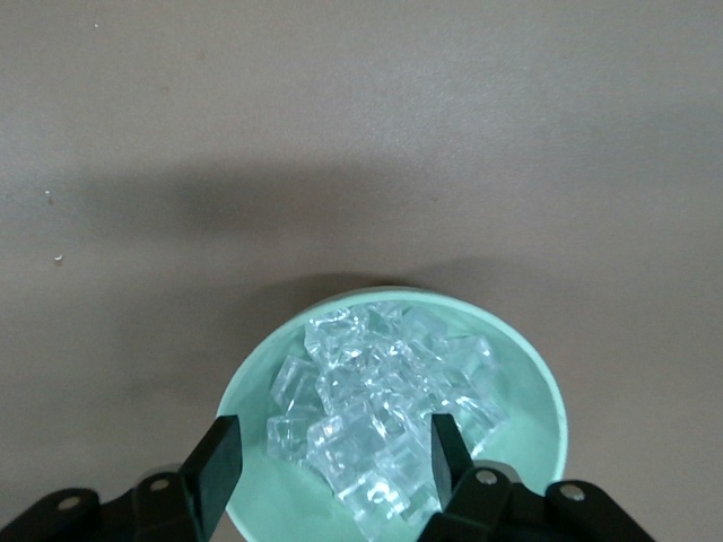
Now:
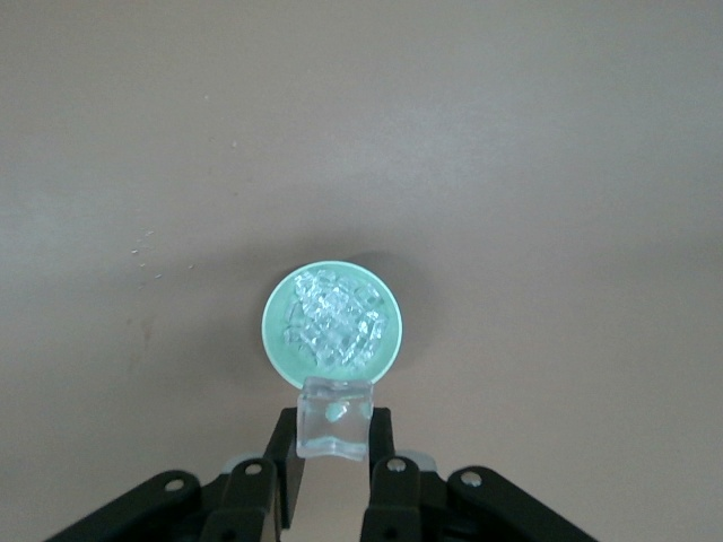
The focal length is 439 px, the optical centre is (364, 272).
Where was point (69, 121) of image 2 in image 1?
out of view
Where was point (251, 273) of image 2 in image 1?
[195, 289]
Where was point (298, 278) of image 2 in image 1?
[307, 321]
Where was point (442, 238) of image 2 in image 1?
[633, 243]
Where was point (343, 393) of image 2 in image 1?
moved
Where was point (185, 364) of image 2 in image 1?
[47, 467]
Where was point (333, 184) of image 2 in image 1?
[406, 92]
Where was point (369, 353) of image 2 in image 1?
hidden
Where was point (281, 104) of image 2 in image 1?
out of view
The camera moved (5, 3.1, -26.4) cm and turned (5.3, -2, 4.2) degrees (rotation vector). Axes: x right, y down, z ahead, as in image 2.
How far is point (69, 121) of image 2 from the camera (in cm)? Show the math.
In image 1: out of view, so can't triangulate
Estimated depth ≈ 43.8 cm
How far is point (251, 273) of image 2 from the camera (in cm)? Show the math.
In image 1: (195, 289)
Lens distortion: small
With the camera's turn undone = (195, 289) rotated by (-5.3, 2, -4.2) degrees = (214, 341)
Shift in y = 341 - 273 = 68 px
Pixels from centre = 341 - 272 = 69 px
Depth = (focal length · move down - pixels from centre · move ahead) / shift = (439 · 3.1 - 69 · (-26.4)) / 68 = (1360.9 - (-1821.6)) / 68 = 3182.5 / 68 = 46.8 cm
